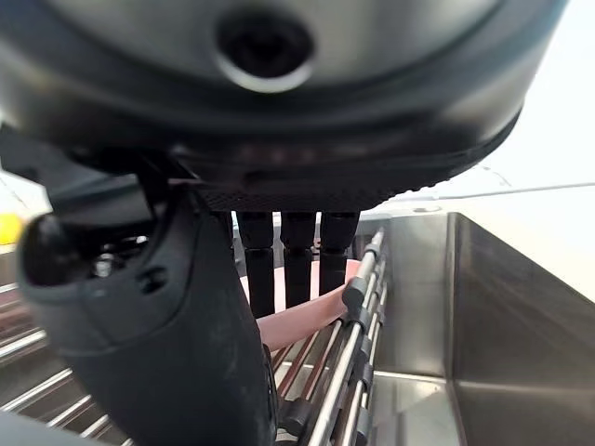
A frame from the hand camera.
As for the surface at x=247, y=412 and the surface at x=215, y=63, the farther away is the surface at x=247, y=412.
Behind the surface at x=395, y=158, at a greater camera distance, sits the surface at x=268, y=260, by 8.8 cm.
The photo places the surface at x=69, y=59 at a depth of 4.0 cm.
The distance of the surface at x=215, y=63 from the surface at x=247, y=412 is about 7.8 cm.
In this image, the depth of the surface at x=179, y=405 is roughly 6.1 cm.
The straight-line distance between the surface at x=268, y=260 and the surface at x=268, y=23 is 11.8 cm.
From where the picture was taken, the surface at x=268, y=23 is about 4.0 cm away.
